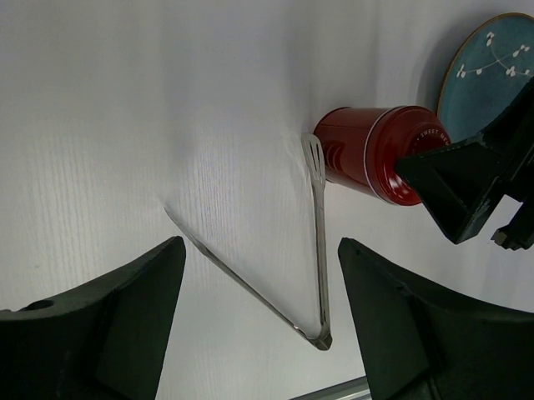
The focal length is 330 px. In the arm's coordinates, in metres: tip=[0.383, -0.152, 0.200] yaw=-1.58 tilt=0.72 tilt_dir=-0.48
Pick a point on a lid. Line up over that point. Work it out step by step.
Lid: at (409, 131)
Going straight down, the gripper lands at: (194, 179)
Gap right in the image ≈ 0.150 m
Gap up in the image ≈ 0.050 m
Image right, in the arm's axes = (cos(yaw), sin(yaw)) = (cos(-1.58), sin(-1.58)) = (-0.009, -1.000)
Image up, in the arm's axes = (-sin(yaw), cos(yaw)) = (1.000, -0.009)
Move = gap right × image right + gap up × image up = 0.150 × (-0.009, -1.000) + 0.050 × (1.000, -0.009) = (0.049, -0.150) m
New position = tip + move = (0.383, -0.152) + (0.049, -0.150) = (0.432, -0.302) m
Length of the move = √(0.049² + (-0.150)²) = 0.158 m
Already lined up (within 0.02 m)? 0.158 ≥ 0.02, so no
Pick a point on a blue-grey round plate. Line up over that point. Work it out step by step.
Blue-grey round plate: at (492, 67)
Going straight down, the gripper lands at: (194, 179)
Gap right in the image ≈ 0.372 m
Gap up in the image ≈ 0.129 m
Image right, in the arm's axes = (cos(yaw), sin(yaw)) = (cos(-1.58), sin(-1.58)) = (-0.009, -1.000)
Image up, in the arm's axes = (-sin(yaw), cos(yaw)) = (1.000, -0.009)
Move = gap right × image right + gap up × image up = 0.372 × (-0.009, -1.000) + 0.129 × (1.000, -0.009) = (0.126, -0.373) m
New position = tip + move = (0.383, -0.152) + (0.126, -0.373) = (0.509, -0.525) m
Length of the move = √(0.126² + (-0.373)²) = 0.394 m
Already lined up (within 0.02 m)? 0.394 ≥ 0.02, so no
